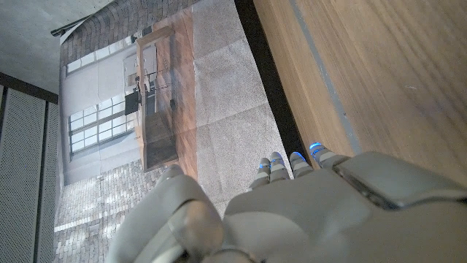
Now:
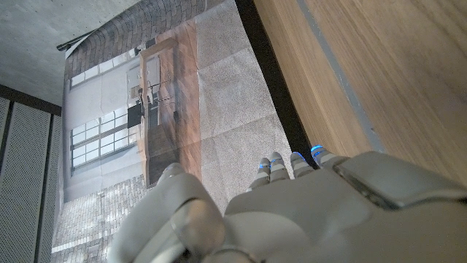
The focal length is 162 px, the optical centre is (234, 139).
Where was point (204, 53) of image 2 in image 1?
[200, 43]
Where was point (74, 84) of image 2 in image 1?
[70, 70]
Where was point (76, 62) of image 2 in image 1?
[72, 48]
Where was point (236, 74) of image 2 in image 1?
[230, 65]
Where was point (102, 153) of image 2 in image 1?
[100, 138]
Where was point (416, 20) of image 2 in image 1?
[371, 20]
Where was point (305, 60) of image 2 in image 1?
[294, 52]
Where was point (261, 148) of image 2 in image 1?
[253, 135]
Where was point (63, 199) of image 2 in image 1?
[63, 182]
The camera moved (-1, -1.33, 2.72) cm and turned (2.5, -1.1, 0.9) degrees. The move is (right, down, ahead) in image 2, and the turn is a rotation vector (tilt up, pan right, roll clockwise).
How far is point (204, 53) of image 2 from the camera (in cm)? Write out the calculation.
Match in image 1: (200, 43)
Lens distortion: small, but non-square pixels can throw off triangulation
Depth by eye ≈ 57.4 cm
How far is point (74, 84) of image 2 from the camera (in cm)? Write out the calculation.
Match in image 1: (70, 70)
Lens distortion: small, but non-square pixels can throw off triangulation
Depth by eye ≈ 70.1 cm
